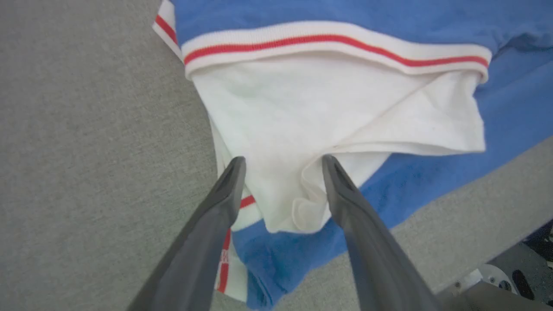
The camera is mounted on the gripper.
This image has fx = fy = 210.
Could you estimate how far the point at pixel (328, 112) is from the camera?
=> 11.8 centimeters.
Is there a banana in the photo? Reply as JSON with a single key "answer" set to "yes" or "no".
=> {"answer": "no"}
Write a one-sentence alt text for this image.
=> Two dark gripper fingers reach over a crumpled blue and white cloth with red stripes on a grey surface.
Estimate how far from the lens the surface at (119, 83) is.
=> 13.6 centimeters.
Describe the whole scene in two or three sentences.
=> A rumpled piece of blue and white fabric with red stripes lies folded on a plain grey surface. Two dark gripper fingers point toward it from the bottom of the view. Some dark and light objects are partly visible in the bottom right corner.
